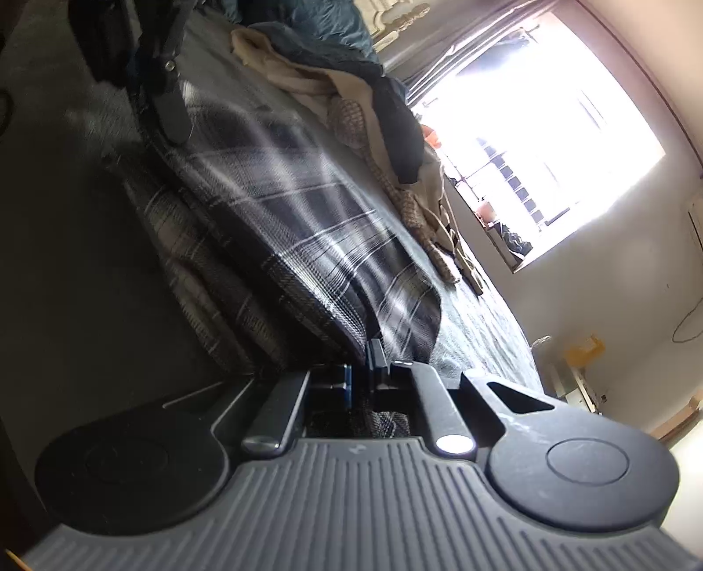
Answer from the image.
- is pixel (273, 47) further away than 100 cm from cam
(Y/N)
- N
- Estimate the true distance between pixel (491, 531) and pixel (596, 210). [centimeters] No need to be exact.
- Approximately 267 cm
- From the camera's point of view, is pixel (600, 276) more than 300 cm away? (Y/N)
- N
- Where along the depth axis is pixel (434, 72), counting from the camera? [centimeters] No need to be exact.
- Approximately 216 cm
